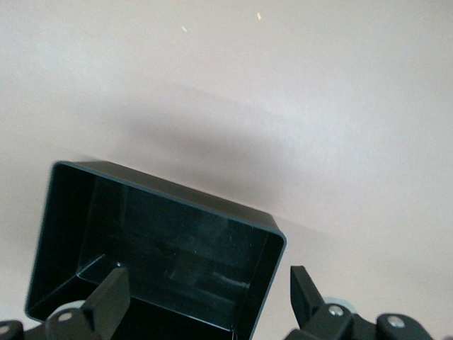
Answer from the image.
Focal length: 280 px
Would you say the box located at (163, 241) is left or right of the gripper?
left
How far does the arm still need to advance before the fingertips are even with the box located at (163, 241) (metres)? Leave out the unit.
0.275
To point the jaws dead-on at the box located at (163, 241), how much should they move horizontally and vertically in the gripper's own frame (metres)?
left 0.092 and down 0.087
